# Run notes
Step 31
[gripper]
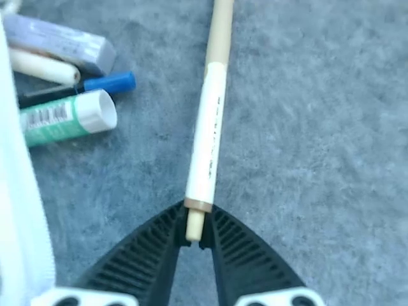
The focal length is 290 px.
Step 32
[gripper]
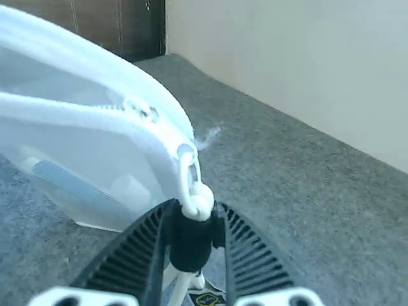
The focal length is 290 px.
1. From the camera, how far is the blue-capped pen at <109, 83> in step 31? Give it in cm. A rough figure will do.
15 cm.
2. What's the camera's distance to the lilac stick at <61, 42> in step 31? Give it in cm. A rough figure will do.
Roughly 15 cm from the viewpoint.
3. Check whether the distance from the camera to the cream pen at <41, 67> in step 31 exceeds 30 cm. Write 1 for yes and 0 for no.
0
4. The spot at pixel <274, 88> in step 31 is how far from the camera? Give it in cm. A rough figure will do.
I'd say 15 cm.
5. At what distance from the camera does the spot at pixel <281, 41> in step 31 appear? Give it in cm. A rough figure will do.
Maybe 16 cm.
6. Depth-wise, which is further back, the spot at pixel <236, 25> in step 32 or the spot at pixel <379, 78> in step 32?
The spot at pixel <236, 25> in step 32 is farther.
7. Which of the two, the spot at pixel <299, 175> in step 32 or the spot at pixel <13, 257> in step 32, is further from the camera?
The spot at pixel <299, 175> in step 32 is further away.
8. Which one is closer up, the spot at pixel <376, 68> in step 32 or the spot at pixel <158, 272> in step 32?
The spot at pixel <158, 272> in step 32, by the look of it.
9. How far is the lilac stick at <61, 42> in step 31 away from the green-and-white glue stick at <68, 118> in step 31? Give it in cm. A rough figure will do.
Roughly 4 cm in a straight line.
